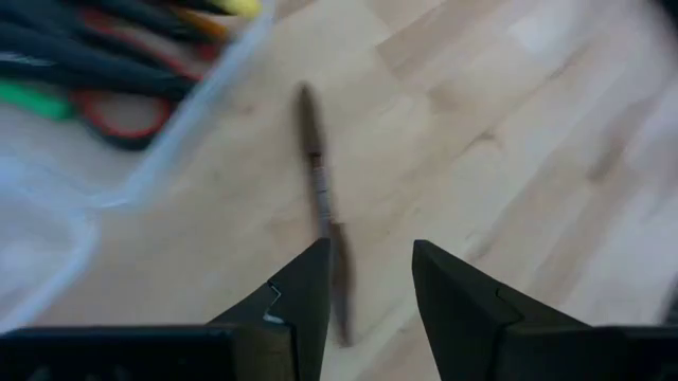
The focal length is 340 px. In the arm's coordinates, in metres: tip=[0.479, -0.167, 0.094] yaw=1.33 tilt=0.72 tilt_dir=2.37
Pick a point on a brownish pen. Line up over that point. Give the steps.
Brownish pen: pixel (340, 302)
Where the gripper would land: (302, 264)
Offset right in the image ≈ 0.019 m
Offset up in the image ≈ -0.019 m
Image right, in the arm's axes = (cos(yaw), sin(yaw)) = (cos(1.33), sin(1.33)) = (0.238, 0.971)
Image up, in the arm's axes = (-sin(yaw), cos(yaw)) = (-0.971, 0.238)
Move = offset right × image right + offset up × image up = 0.019 × (0.238, 0.971) + (-0.019) × (-0.971, 0.238) = (0.023, 0.014) m
New position = tip + move = (0.479, -0.167) + (0.023, 0.014) = (0.502, -0.153) m
Distance to move = √(0.023² + 0.014²) = 0.027 m
Lined up already (within 0.02 m)? 0.027 ≥ 0.02, so no
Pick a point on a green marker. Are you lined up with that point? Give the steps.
Green marker: pixel (46, 105)
Where the gripper would land: (302, 264)
Offset right in the image ≈ -0.118 m
Offset up in the image ≈ 0.066 m
Image right, in the arm's axes = (cos(yaw), sin(yaw)) = (cos(1.33), sin(1.33)) = (0.238, 0.971)
Image up, in the arm's axes = (-sin(yaw), cos(yaw)) = (-0.971, 0.238)
Move = offset right × image right + offset up × image up = -0.118 × (0.238, 0.971) + 0.066 × (-0.971, 0.238) = (-0.092, -0.099) m
New position = tip + move = (0.479, -0.167) + (-0.092, -0.099) = (0.387, -0.266) m
Distance to move = √((-0.092)² + (-0.099)²) = 0.135 m
Lined up (within 0.02 m)? 0.135 ≥ 0.02, so no
